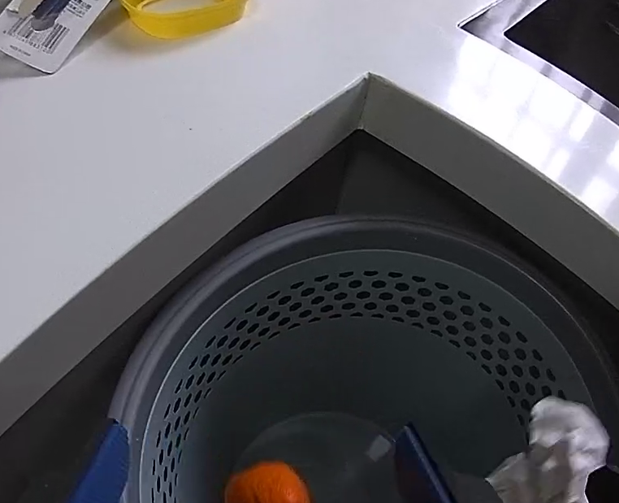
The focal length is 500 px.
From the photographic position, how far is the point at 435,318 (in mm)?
316

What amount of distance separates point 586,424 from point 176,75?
24.0cm

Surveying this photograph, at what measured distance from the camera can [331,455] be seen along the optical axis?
435 millimetres

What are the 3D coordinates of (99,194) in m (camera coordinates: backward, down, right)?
(-0.173, -0.022, -0.078)

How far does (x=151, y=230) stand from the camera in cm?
16.6

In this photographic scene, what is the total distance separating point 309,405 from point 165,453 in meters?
0.210

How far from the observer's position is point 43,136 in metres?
0.190

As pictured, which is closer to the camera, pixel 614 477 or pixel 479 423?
pixel 614 477

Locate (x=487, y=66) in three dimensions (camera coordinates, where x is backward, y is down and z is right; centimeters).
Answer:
(-25.8, -10.7, 10.3)

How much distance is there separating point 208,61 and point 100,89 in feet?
0.178

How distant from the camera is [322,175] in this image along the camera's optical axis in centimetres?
27.3

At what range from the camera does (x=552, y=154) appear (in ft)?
0.718

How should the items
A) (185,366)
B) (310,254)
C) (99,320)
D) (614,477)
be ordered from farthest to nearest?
1. (310,254)
2. (185,366)
3. (99,320)
4. (614,477)

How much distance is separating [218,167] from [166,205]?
26 mm

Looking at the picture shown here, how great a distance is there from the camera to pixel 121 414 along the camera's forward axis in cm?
19.1

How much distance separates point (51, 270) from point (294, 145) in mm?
115

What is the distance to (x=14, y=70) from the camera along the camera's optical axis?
0.219m

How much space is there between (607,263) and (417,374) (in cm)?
18.8

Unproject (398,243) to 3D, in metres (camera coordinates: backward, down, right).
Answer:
(-0.266, -0.005, 0.048)

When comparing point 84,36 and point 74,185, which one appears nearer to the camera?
point 74,185

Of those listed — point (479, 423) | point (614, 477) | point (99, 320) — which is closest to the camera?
point (614, 477)

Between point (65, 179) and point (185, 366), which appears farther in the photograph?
point (185, 366)

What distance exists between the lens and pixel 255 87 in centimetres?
21.9
